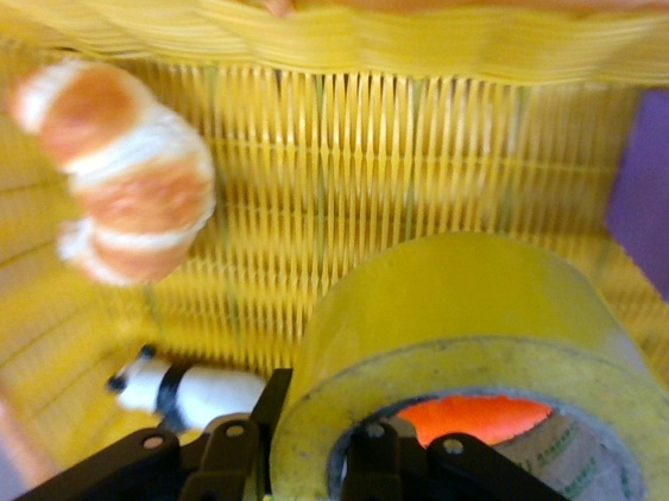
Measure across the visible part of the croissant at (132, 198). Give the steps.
Actual span ≈ 9.1 cm
Endpoints: (84, 61), (160, 278)
Span in pixels = √((160 − 84)² + (278 − 61)²) = 230 px
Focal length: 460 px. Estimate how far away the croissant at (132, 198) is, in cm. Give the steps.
Depth = focal length × actual span / span in pixels = 460 × 9.1 / 230 = 18.2 cm
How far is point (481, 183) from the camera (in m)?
0.21
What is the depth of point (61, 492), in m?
0.09
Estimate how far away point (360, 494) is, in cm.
8.7
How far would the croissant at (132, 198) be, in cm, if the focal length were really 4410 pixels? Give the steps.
Depth = focal length × actual span / span in pixels = 4410 × 9.1 / 230 = 174.5 cm
